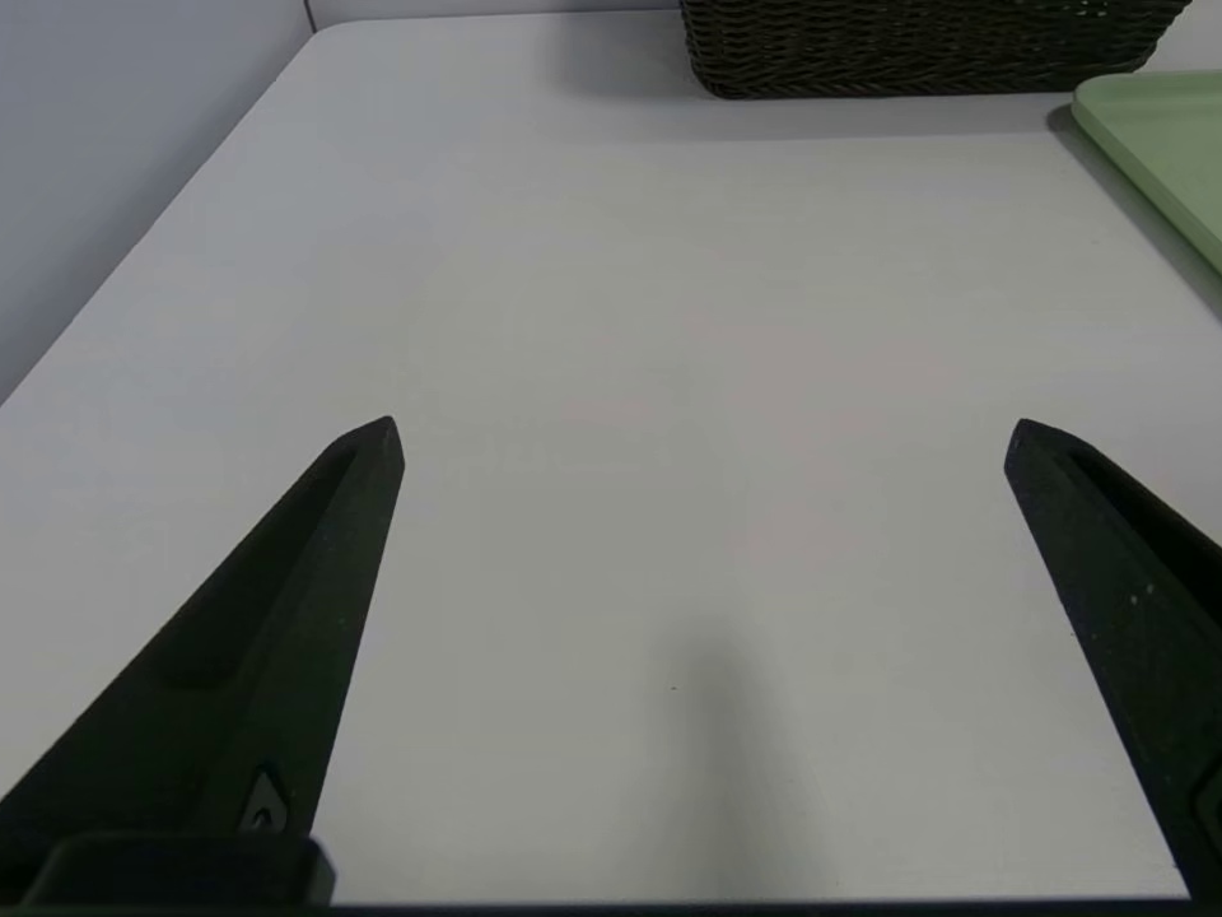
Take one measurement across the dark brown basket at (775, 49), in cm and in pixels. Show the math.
Actual span ~ 23.7 cm
Opposite edges: (689, 49), (1153, 49)
Apparent span = 1153 - 689 = 464 px
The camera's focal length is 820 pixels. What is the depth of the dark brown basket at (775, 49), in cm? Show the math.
Depth = focal length * actual span / apparent span = 820 * 23.7 / 464 = 41.9 cm
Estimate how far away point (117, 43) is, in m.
0.371
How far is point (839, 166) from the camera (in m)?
0.381
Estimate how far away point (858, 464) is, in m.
0.245
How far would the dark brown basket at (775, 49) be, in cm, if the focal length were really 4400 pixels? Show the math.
Depth = focal length * actual span / apparent span = 4400 * 23.7 / 464 = 224.7 cm
